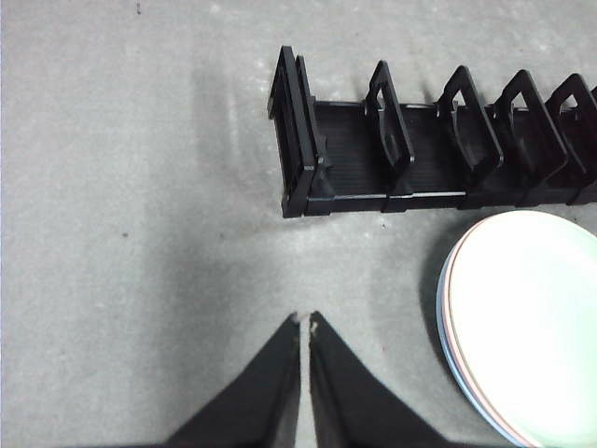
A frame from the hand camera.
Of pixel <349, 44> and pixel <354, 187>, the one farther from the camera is pixel <349, 44>.
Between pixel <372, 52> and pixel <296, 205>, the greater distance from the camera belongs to pixel <372, 52>.
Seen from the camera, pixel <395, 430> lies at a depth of 0.07 meters.
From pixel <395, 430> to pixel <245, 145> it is 0.34 meters.
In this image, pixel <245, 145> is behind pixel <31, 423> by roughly 0.12 meters.
